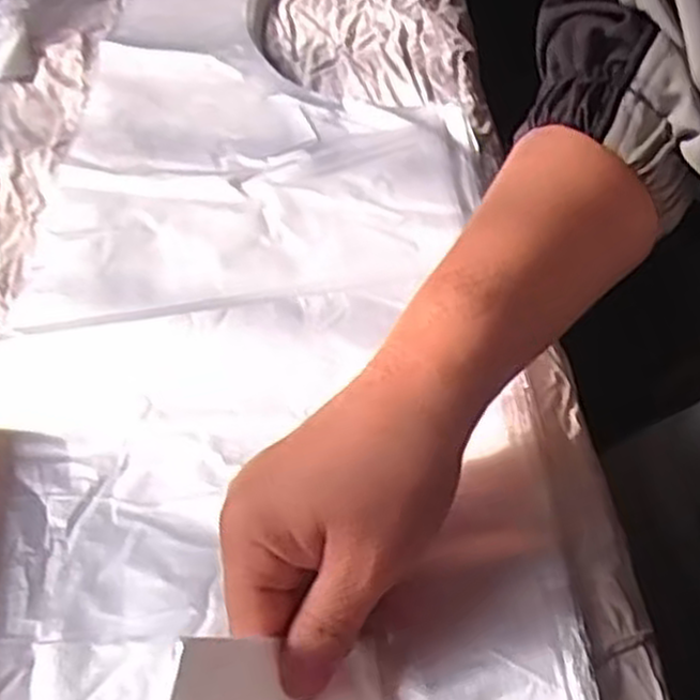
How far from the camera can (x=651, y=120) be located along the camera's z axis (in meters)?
0.309

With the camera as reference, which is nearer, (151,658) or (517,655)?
(517,655)

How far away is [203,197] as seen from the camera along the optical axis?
1.468ft

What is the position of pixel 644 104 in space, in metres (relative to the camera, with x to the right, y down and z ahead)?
(0.112, -0.093, 0.310)

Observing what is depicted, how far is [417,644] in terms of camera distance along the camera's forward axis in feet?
0.971

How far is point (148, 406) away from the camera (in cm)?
37.4

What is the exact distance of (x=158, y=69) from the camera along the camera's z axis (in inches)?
19.85

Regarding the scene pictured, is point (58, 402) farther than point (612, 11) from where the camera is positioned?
Yes

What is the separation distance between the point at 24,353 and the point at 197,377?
7.5 centimetres

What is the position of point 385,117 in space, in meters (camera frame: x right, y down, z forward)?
(0.022, -0.120, 0.452)

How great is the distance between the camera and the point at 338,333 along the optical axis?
0.382 m

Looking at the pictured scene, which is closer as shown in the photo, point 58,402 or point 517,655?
point 517,655

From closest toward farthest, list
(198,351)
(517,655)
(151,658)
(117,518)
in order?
(517,655) < (151,658) < (117,518) < (198,351)

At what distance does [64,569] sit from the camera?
0.343 m

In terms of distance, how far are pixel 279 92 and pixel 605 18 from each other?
21.6 centimetres

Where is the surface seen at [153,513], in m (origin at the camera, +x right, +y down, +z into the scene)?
(-0.073, 0.065, 0.350)

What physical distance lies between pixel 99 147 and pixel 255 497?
0.269 metres

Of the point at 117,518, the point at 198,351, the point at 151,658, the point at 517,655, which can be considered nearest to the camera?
the point at 517,655

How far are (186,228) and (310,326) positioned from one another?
9.2 centimetres

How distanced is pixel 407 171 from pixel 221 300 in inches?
4.40

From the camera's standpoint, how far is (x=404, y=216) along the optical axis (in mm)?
414

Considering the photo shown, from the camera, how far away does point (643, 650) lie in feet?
0.946

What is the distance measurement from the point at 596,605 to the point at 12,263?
12.56 inches
